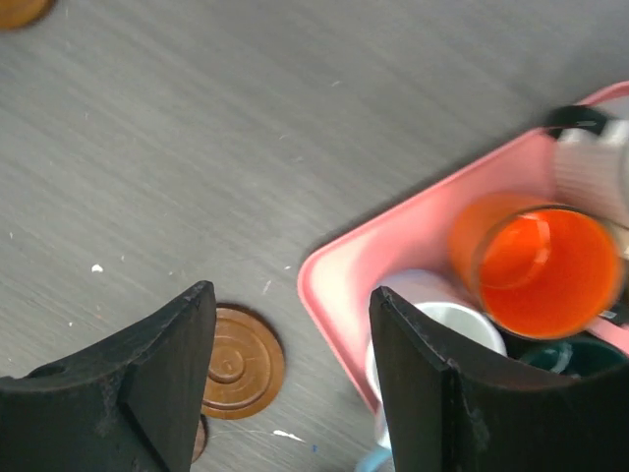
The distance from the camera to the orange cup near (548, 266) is 0.33 m.
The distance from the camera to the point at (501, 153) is 0.33 m.
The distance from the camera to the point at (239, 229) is 0.36 m.
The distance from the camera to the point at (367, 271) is 0.36 m.
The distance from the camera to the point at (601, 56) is 0.31 m.
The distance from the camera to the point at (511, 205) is 0.29 m.
